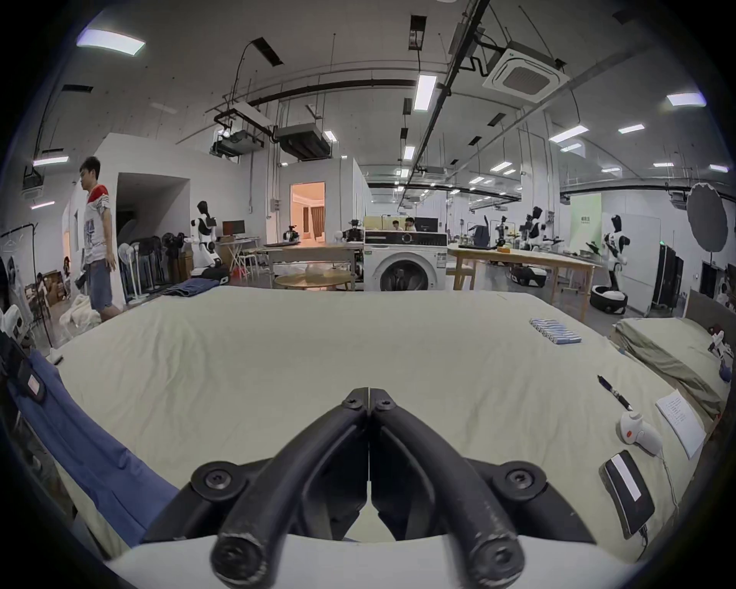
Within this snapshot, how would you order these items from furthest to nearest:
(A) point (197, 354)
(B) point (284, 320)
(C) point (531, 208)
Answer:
(C) point (531, 208)
(B) point (284, 320)
(A) point (197, 354)

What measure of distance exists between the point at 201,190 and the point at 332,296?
540.9 cm

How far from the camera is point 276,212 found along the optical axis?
6105mm

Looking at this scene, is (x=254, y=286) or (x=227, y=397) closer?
(x=227, y=397)

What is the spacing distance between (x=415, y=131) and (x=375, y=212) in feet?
12.599

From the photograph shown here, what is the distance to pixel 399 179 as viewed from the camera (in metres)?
8.166

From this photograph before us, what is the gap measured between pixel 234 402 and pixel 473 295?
997 mm

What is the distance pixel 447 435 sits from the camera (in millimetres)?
276

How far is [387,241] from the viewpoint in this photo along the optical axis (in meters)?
1.478

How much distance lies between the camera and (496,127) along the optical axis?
5.649 metres

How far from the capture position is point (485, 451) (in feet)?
0.767

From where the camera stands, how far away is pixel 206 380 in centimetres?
36.2

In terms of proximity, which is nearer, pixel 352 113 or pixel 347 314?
pixel 347 314

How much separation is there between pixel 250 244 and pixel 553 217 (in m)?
8.631

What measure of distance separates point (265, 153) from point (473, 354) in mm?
7061

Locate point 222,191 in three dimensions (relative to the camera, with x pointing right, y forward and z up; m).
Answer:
(-3.850, 4.549, 2.725)

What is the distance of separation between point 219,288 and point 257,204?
5695 millimetres

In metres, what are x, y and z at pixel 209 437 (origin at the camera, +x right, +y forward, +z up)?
(-0.253, 0.238, -0.229)

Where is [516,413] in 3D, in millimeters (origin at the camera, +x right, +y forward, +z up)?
(262, 289, -211)

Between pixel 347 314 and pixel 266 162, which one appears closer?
pixel 347 314

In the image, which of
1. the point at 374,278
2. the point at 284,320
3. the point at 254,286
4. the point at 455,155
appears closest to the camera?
the point at 284,320

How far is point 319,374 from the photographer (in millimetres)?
430

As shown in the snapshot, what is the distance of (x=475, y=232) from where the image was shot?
1948 millimetres
